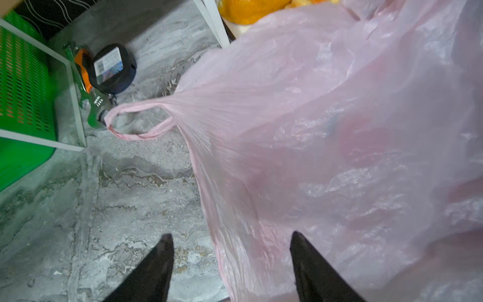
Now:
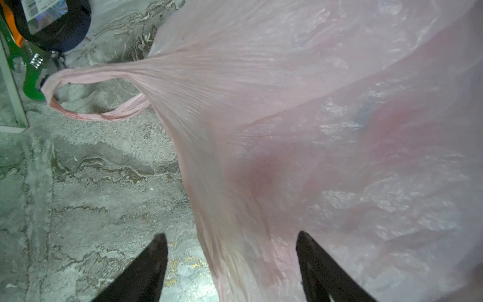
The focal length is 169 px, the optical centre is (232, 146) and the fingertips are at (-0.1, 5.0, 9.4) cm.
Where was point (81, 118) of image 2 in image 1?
[125, 138]
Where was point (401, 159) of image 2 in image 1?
[355, 156]
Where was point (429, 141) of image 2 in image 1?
[375, 142]
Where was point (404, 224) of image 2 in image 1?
[362, 207]
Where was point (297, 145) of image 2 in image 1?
[279, 150]
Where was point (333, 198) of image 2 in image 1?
[307, 189]
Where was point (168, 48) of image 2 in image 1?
[187, 87]
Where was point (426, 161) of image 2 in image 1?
[374, 156]
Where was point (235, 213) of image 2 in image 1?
[232, 204]
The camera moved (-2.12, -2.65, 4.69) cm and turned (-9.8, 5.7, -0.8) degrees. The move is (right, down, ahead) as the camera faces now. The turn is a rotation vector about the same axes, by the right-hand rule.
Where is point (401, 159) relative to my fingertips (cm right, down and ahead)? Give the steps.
Match in image 1: (355, 156)
Lens distortion: small
Without the rotation = (355, 156) rotated by (9.8, -5.7, 0.8) degrees = (331, 129)
Shift in x = 331 − 401 = -70 px
Pixels from centre = 331 − 232 = 99 px
Depth = (focal length × move right − pixels from centre × move ahead) ÷ shift = (169 × (-2.12) − 99 × 4.69) ÷ (-70) = (-358.28 − 464.31) ÷ (-70) = -822.59 ÷ (-70) = 11.8 cm
Right of the camera = (x − centre x) × depth ÷ focal length = (401 − 232) × 11.8 ÷ 169 = 11.8 cm
Down from the camera = (y − centre y) × depth ÷ focal length = (159 − 146) × 11.8 ÷ 169 = 0.9 cm
Offset = (right, down, depth) − fingertips = (11.8, 0.9, 11.8) − (-0.1, 5.0, 9.4) = (11.9, -4.1, 2.4) cm
Between the fingers? no
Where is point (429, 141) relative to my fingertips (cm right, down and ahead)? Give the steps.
Match in image 1: (375, 142)
Lens distortion: small
Without the rotation = (375, 142) rotated by (9.8, -5.7, 0.8) degrees = (351, 116)
Shift in x = 351 − 429 = -78 px
Pixels from centre = 351 − 232 = 119 px
Depth = (focal length × move right − pixels from centre × move ahead) ÷ shift = (169 × (-2.12) − 119 × 4.69) ÷ (-78) = (-358.28 − 558.11) ÷ (-78) = -916.39 ÷ (-78) = 11.7 cm
Right of the camera = (x − centre x) × depth ÷ focal length = (429 − 232) × 11.7 ÷ 169 = 13.6 cm
Down from the camera = (y − centre y) × depth ÷ focal length = (141 − 146) × 11.7 ÷ 169 = -0.3 cm
Offset = (right, down, depth) − fingertips = (13.6, -0.3, 11.7) − (-0.1, 5.0, 9.4) = (13.7, -5.3, 2.3) cm
Between the fingers? no
